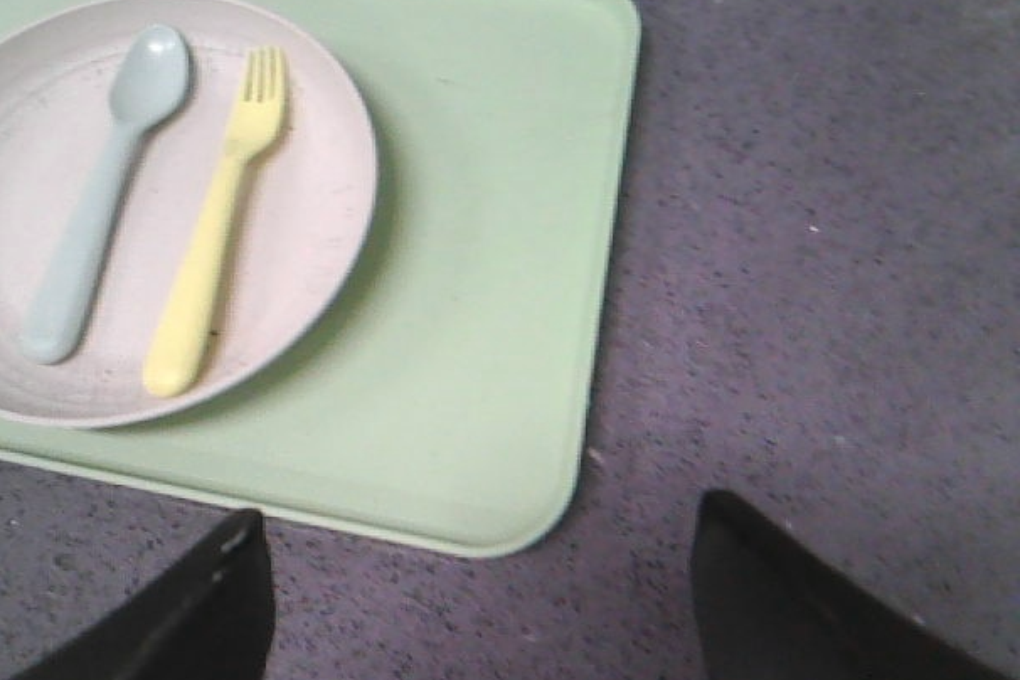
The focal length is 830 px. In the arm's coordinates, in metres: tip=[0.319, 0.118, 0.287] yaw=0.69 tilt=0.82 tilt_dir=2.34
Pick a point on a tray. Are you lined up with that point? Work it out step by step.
Tray: at (419, 421)
Where the gripper would land if lowered straight down: (546, 668)
Error right in the picture: about -0.042 m
Error up in the picture: about 0.085 m
Picture right, in the arm's axes = (cos(yaw), sin(yaw)) = (cos(0.69), sin(0.69)) = (0.771, 0.637)
Picture up, in the arm's axes = (-sin(yaw), cos(yaw)) = (-0.637, 0.771)
Move = error right * picture right + error up * picture up = -0.042 * (0.771, 0.637) + 0.085 * (-0.637, 0.771) = (-0.087, 0.039) m
New position = tip + move = (0.319, 0.118) + (-0.087, 0.039) = (0.232, 0.157) m
Length of the move = sqrt((-0.087)^2 + 0.039^2) = 0.095 m
Lined up (within 0.02 m)? 0.095 >= 0.02, so no
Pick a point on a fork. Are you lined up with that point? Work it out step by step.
Fork: at (180, 342)
Where the gripper would land if lowered straight down: (546, 668)
Error right in the picture: about -0.129 m
Error up in the picture: about 0.114 m
Picture right, in the arm's axes = (cos(yaw), sin(yaw)) = (cos(0.69), sin(0.69)) = (0.771, 0.637)
Picture up, in the arm's axes = (-sin(yaw), cos(yaw)) = (-0.637, 0.771)
Move = error right * picture right + error up * picture up = -0.129 * (0.771, 0.637) + 0.114 * (-0.637, 0.771) = (-0.172, 0.006) m
New position = tip + move = (0.319, 0.118) + (-0.172, 0.006) = (0.147, 0.124) m
Length of the move = sqrt((-0.172)^2 + 0.006^2) = 0.172 m
Lined up (within 0.02 m)? 0.172 >= 0.02, so no
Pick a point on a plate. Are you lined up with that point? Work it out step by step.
Plate: at (27, 118)
Where the gripper would land if lowered straight down: (546, 668)
Error right in the picture: about -0.213 m
Error up in the picture: about 0.228 m
Picture right, in the arm's axes = (cos(yaw), sin(yaw)) = (cos(0.69), sin(0.69)) = (0.771, 0.637)
Picture up, in the arm's axes = (-sin(yaw), cos(yaw)) = (-0.637, 0.771)
Move = error right * picture right + error up * picture up = -0.213 * (0.771, 0.637) + 0.228 * (-0.637, 0.771) = (-0.309, 0.040) m
New position = tip + move = (0.319, 0.118) + (-0.309, 0.040) = (0.010, 0.158) m
Length of the move = sqrt((-0.309)^2 + 0.040^2) = 0.312 m
Lined up (within 0.02 m)? 0.312 >= 0.02, so no
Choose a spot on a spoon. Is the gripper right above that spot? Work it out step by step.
Spoon: at (150, 86)
Where the gripper would land if lowered straight down: (546, 668)
Error right in the picture: about -0.158 m
Error up in the picture: about 0.237 m
Picture right, in the arm's axes = (cos(yaw), sin(yaw)) = (cos(0.69), sin(0.69)) = (0.771, 0.637)
Picture up, in the arm's axes = (-sin(yaw), cos(yaw)) = (-0.637, 0.771)
Move = error right * picture right + error up * picture up = -0.158 * (0.771, 0.637) + 0.237 * (-0.637, 0.771) = (-0.273, 0.082) m
New position = tip + move = (0.319, 0.118) + (-0.273, 0.082) = (0.046, 0.200) m
Length of the move = sqrt((-0.273)^2 + 0.082^2) = 0.285 m
Lined up (within 0.02 m)? 0.285 >= 0.02, so no
